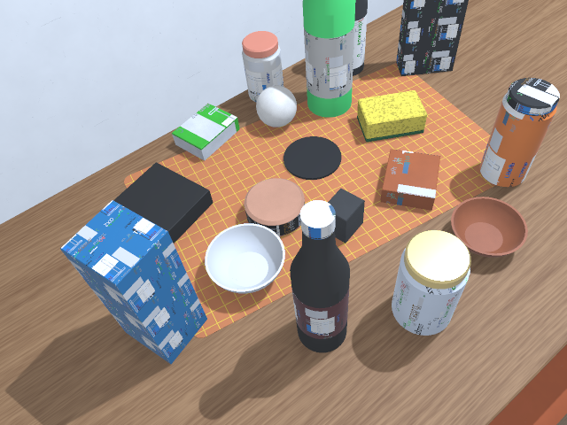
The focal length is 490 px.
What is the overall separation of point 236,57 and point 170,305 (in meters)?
0.838

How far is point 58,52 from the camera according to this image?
0.938 meters

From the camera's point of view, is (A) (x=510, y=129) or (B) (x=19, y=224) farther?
(B) (x=19, y=224)

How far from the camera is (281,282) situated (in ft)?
2.114

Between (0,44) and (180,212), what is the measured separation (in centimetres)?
49.1

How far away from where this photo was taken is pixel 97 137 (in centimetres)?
110.4

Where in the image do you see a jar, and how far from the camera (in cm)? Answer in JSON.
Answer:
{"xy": [518, 131], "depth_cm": 62.5}

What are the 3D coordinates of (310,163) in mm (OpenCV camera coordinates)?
(42, -76, 765)

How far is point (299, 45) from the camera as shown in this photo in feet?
4.357

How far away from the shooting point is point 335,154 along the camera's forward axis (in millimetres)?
773

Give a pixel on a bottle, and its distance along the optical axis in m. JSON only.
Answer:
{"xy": [320, 281], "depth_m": 0.463}

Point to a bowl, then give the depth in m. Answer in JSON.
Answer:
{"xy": [244, 258], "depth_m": 0.667}

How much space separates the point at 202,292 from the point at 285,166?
0.241 meters

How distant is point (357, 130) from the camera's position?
80.8 centimetres

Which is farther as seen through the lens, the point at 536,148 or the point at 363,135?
the point at 363,135

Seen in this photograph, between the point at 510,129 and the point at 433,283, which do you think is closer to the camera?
the point at 433,283

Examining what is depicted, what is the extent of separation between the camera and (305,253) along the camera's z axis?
45.2 centimetres

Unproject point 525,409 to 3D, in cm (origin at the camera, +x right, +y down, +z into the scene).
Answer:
(59.8, 48.6, 121.7)

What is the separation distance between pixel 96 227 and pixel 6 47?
58.9 cm

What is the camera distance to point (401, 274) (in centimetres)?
52.7
